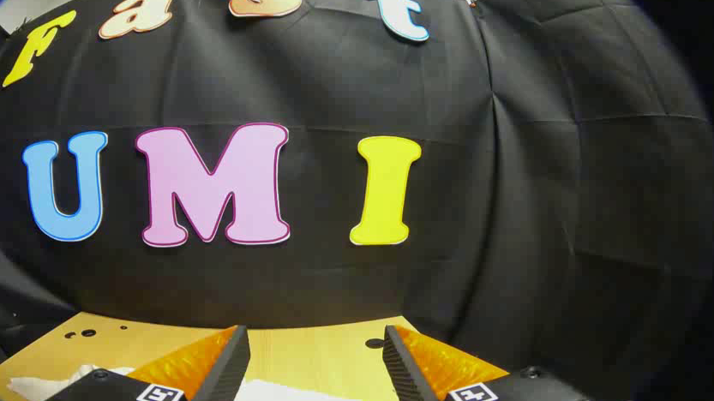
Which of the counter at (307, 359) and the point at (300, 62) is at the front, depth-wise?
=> counter at (307, 359)
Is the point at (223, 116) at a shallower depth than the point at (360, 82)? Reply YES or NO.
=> YES
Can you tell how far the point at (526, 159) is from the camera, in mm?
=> 765
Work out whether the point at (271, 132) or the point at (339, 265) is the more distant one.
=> point at (339, 265)
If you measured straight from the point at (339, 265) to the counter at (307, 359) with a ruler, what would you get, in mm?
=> 303
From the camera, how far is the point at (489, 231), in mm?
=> 831
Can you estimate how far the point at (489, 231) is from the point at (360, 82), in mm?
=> 657
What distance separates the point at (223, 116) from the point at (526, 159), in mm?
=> 908
